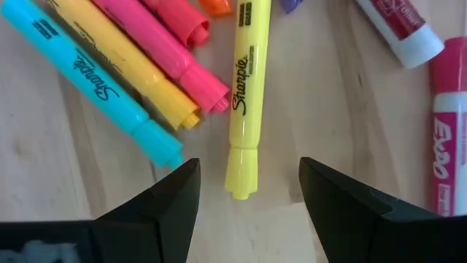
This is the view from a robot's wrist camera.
Prompt: Would the horizontal pixel coordinate of the centre be larger than that of the pink highlighter at (122, 12)?
Response: Yes.

Prompt: Drawing a vertical divider line midway between the yellow Sharpie highlighter at (257, 30) and the pink highlighter at (122, 12), which side of it is the pink highlighter at (122, 12) on, right or left?
Response: Left.

